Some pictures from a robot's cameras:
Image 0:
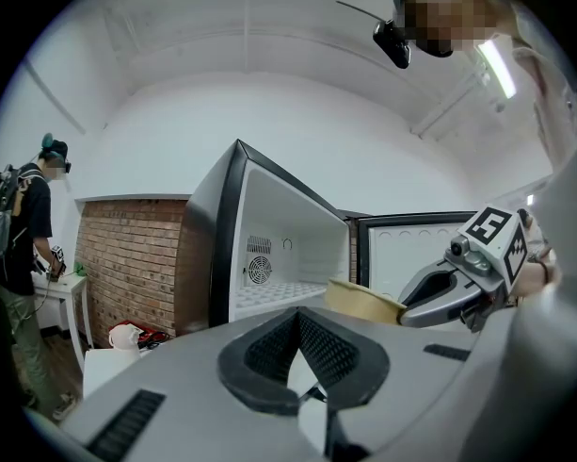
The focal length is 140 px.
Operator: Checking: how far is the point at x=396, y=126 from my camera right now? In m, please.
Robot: 1.242 m
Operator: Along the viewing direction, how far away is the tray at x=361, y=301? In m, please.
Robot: 0.149 m
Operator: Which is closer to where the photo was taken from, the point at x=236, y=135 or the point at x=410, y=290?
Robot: the point at x=410, y=290
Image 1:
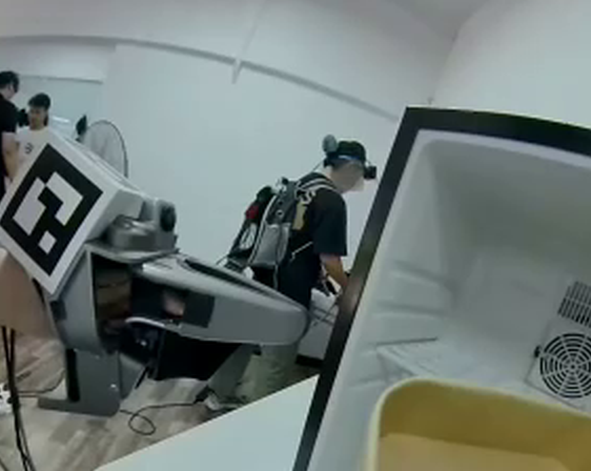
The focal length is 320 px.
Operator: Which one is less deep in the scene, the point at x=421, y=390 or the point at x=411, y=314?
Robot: the point at x=421, y=390
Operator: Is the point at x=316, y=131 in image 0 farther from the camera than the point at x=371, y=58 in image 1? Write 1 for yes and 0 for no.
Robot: 0
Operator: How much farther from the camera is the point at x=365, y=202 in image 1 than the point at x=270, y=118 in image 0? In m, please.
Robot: 1.495 m
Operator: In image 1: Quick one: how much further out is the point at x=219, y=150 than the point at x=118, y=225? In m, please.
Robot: 2.249 m
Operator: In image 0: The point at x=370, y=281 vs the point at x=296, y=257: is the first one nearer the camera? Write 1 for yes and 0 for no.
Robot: 1
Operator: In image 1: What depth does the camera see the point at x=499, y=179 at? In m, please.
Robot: 0.249 m
